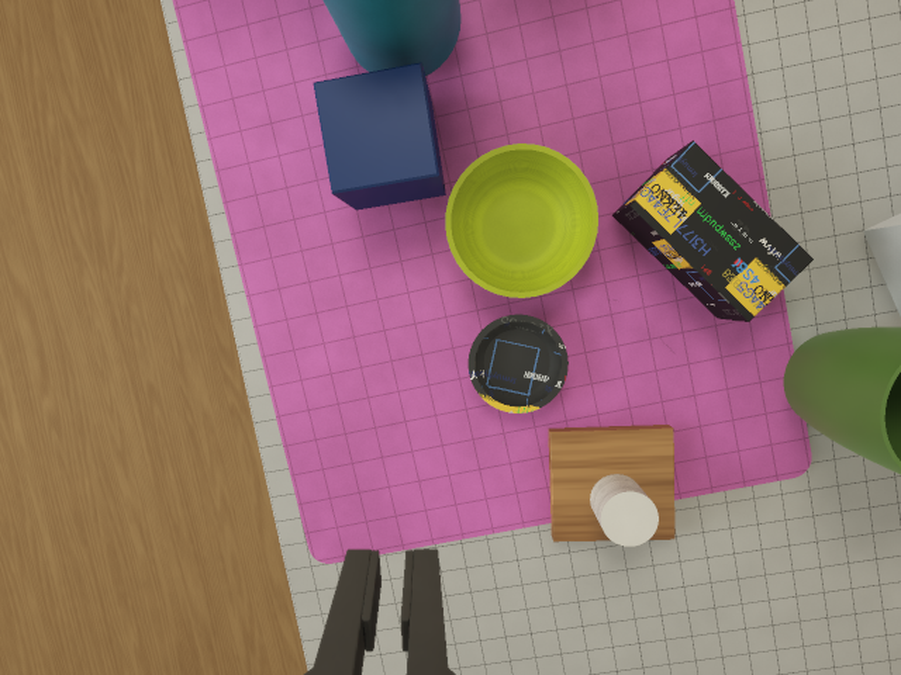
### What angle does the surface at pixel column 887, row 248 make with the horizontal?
90°.

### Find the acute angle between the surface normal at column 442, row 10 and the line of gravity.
90°.

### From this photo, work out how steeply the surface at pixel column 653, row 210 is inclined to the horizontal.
0°.

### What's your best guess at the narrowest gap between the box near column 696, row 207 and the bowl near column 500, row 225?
0.5 inches.

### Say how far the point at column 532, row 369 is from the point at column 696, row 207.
4.7 inches.

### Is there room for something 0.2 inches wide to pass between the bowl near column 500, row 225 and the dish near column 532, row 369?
Yes.

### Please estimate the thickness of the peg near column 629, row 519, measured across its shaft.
1.2 inches.

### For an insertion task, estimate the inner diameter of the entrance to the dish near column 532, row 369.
1.9 inches.

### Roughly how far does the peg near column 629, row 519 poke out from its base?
1.0 inches.

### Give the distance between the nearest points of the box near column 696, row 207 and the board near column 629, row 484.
2.6 inches.

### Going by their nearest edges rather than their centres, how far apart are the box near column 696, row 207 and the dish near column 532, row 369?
2.7 inches.

